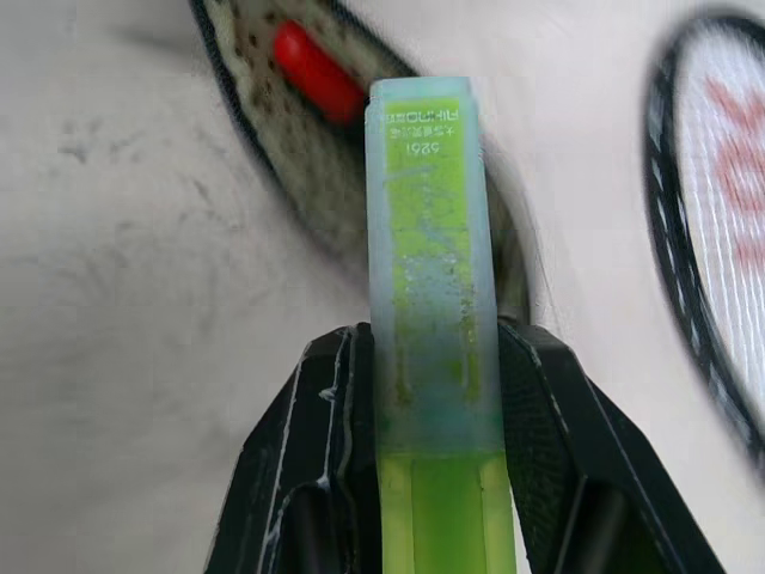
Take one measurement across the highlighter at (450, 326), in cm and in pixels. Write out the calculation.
Actual size: about 2.3 cm
Edge pixels: (372, 331), (496, 324)
Size in pixels = sqrt((496 - 372)^2 + (331 - 324)^2) = 124 px
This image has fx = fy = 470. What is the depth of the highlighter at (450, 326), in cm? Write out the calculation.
Distance = focal length * actual size / size in pixels = 470 * 2.3 / 124 = 8.7 cm
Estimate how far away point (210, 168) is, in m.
0.19
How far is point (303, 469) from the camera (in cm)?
5.8
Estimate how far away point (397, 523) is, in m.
0.08
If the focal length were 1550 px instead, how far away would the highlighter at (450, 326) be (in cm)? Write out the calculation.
Distance = focal length * actual size / size in pixels = 1550 * 2.3 / 124 = 28.7 cm
